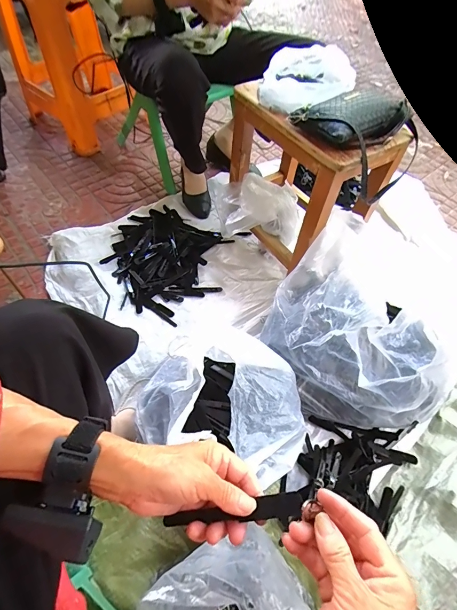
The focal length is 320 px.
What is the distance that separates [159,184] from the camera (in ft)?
3.503

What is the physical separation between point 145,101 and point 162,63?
0.340 m

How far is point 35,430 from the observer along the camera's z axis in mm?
254

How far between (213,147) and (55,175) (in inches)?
21.24

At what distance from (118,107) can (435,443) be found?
132.1 centimetres

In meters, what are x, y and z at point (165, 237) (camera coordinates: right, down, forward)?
(-0.174, -0.184, 0.890)

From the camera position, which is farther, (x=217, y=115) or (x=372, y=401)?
(x=217, y=115)

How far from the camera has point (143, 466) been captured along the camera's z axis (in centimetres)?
25.7

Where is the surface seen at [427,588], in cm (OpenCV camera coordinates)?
(32.5, 46.1, 52.8)

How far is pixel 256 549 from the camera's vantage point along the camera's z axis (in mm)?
411

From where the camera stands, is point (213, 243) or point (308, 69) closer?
point (308, 69)

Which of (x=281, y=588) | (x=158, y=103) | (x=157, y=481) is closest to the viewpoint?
(x=157, y=481)

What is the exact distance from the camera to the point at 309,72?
2.224 ft

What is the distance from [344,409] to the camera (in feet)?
2.066

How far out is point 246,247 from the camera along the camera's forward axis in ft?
3.073

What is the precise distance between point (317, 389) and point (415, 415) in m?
0.182

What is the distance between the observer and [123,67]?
85.0 cm

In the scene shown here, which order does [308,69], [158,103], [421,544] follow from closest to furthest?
[421,544]
[308,69]
[158,103]

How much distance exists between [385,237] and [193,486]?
2.951 ft

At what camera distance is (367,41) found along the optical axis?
1.729 m

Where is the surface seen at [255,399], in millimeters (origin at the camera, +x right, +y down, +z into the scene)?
(48, 166, 570)

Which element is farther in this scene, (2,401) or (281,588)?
(281,588)

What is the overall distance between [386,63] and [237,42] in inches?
47.22
